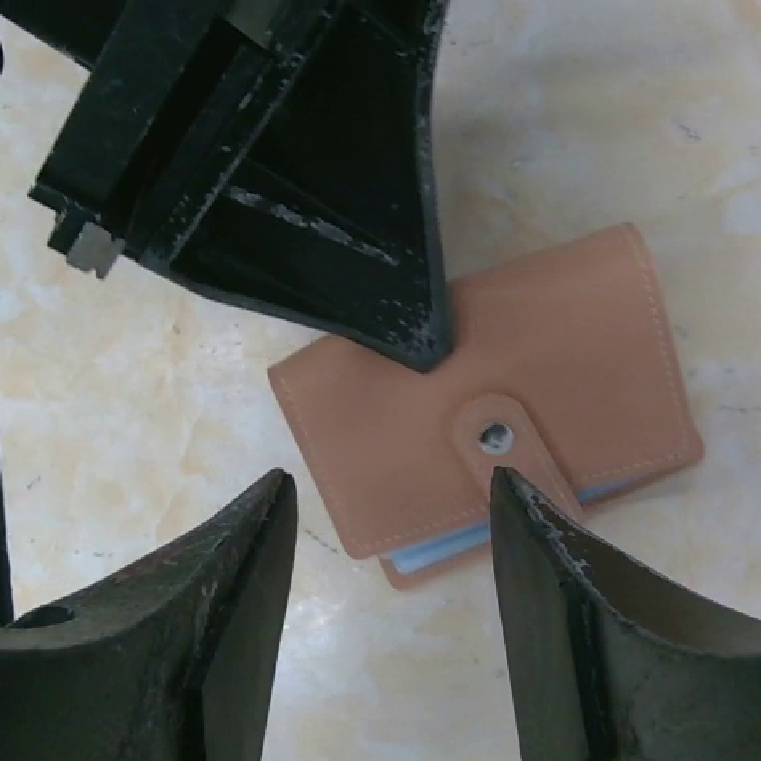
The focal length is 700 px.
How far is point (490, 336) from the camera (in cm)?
18.4
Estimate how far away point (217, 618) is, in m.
0.08
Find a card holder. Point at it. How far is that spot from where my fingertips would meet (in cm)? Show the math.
Where the fingertips would meet: pixel (392, 486), depth ≈ 14.9 cm
Card holder: pixel (554, 392), depth ≈ 18.6 cm
Forward = object depth - fingertip depth = 18.6 - 14.9 = 3.7 cm
Right of the fingertips ≈ 4.2 cm
Down from the fingertips ≈ -2.0 cm
Distance = √(forward² + right² + down²) = √(3.7² + 4.2² + (-2.0)²) = 5.9 cm
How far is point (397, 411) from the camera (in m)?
0.19
